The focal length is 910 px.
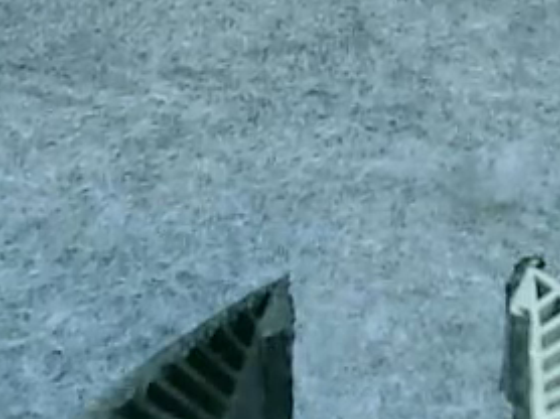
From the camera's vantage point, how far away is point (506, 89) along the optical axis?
0.684ft

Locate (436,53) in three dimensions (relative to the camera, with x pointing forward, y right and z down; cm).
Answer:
(21.5, 3.7, -3.7)

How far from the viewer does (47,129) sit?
221 mm

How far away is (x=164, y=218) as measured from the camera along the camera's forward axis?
0.684ft

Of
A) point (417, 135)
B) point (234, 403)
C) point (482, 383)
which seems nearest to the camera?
point (234, 403)

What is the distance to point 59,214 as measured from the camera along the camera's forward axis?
0.213 metres

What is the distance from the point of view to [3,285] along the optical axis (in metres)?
0.208

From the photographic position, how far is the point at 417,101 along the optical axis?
0.211 m

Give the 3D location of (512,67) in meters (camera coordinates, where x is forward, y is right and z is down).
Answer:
(0.211, 0.055, -0.033)

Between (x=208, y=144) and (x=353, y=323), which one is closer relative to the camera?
(x=353, y=323)

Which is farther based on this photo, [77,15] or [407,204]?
[77,15]

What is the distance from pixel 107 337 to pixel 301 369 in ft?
0.140

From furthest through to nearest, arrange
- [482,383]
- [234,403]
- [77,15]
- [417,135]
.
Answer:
[77,15] > [417,135] > [482,383] > [234,403]

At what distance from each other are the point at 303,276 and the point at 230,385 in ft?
0.291

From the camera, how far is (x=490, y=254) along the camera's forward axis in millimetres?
194

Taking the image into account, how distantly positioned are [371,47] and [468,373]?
0.081 m

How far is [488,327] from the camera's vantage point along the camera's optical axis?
18.9cm

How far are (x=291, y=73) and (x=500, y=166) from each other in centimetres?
5.5

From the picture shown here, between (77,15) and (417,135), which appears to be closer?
(417,135)

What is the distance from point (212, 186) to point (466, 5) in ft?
0.249

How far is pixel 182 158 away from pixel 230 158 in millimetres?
11

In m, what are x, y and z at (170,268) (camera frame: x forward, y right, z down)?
(0.204, -0.024, 0.013)

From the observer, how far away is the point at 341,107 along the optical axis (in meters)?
0.213
